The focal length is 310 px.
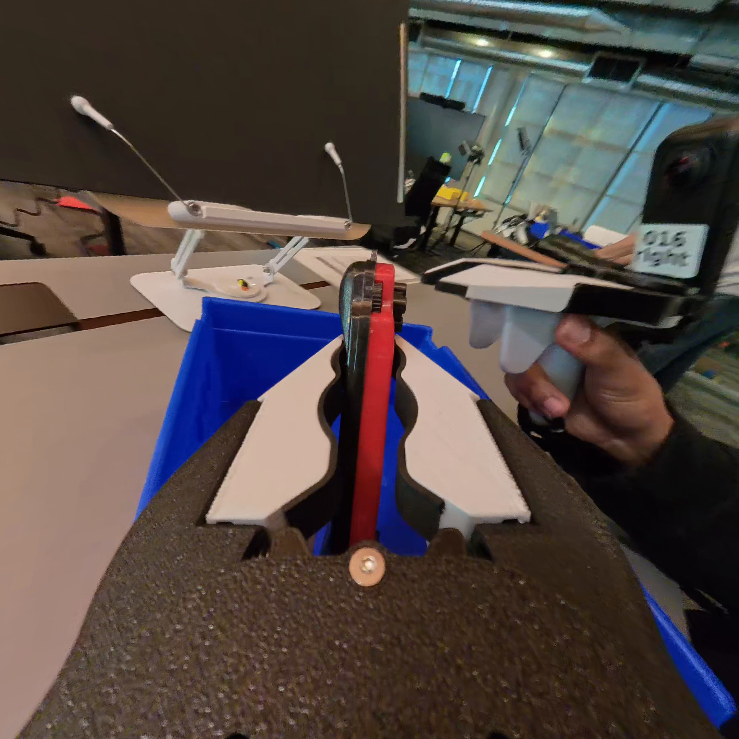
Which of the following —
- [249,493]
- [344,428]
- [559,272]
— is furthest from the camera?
[559,272]

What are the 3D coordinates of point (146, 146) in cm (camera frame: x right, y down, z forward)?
(-18.6, -18.6, 25.9)

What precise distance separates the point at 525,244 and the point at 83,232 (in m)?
2.669

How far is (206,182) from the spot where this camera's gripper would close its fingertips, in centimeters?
26.7

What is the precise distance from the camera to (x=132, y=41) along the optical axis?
24.0cm

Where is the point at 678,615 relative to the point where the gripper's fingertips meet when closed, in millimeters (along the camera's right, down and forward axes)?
(254, 217, 102)

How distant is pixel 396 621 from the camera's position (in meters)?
0.046

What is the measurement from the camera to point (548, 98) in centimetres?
497.3

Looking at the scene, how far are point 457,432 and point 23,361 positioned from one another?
37.3cm

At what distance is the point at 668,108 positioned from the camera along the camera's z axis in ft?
14.236

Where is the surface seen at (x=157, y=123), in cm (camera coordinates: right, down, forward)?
(-17.8, -20.7, 26.1)

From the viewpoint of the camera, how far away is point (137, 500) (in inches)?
8.20

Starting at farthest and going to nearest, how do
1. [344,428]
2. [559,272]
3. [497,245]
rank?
[497,245] > [559,272] > [344,428]

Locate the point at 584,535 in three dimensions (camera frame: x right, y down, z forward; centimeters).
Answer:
(4.2, 3.2, 6.1)

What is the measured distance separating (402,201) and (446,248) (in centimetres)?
479.2

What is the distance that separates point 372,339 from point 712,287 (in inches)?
8.76

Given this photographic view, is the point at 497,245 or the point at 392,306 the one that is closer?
the point at 392,306

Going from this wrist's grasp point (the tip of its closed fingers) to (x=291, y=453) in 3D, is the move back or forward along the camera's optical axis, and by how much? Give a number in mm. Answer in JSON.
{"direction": "back", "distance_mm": 76}

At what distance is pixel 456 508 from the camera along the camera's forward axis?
0.065 m

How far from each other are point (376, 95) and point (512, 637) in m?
0.550

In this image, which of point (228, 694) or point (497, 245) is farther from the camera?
point (497, 245)

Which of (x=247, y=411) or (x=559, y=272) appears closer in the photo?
(x=247, y=411)

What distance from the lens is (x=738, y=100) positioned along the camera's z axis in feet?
11.965

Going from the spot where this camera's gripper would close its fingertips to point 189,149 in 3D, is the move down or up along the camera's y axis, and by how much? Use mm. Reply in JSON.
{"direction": "up", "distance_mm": 184}

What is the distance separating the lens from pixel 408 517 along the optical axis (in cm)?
7.6

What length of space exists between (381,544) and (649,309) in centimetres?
22.0

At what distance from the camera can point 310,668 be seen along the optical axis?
0.136ft
